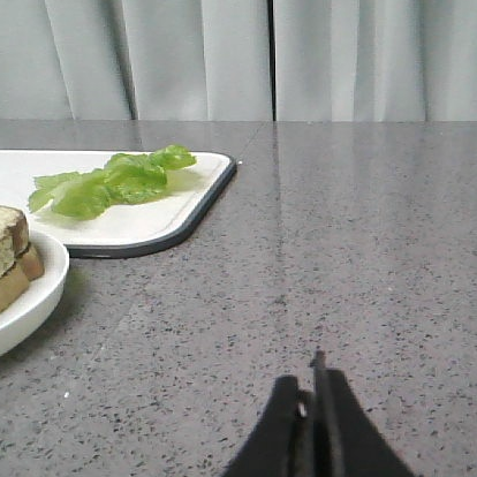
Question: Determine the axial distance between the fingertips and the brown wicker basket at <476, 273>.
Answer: brown wicker basket not visible

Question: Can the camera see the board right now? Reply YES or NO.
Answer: YES

